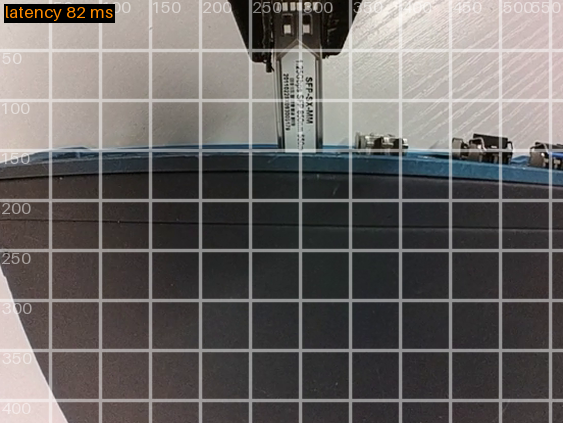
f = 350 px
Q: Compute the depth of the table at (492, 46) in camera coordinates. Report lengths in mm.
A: Roughly 120 mm from the viewpoint.
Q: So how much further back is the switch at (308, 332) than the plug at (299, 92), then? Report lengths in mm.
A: by 23 mm
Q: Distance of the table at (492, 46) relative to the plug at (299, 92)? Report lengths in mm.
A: Around 97 mm, point to point.
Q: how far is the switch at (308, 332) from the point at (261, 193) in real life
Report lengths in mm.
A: I'd say 51 mm.
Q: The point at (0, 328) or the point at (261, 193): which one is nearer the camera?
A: The point at (261, 193).
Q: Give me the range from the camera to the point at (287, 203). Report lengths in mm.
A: 101 mm, roughly.
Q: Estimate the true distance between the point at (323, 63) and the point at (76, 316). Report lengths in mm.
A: About 139 mm apart.
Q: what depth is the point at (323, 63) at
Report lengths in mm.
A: I'd say 128 mm.
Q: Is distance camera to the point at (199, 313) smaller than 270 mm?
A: yes
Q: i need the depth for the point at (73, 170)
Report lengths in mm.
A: It's 101 mm away.
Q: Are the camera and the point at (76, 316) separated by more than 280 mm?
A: no
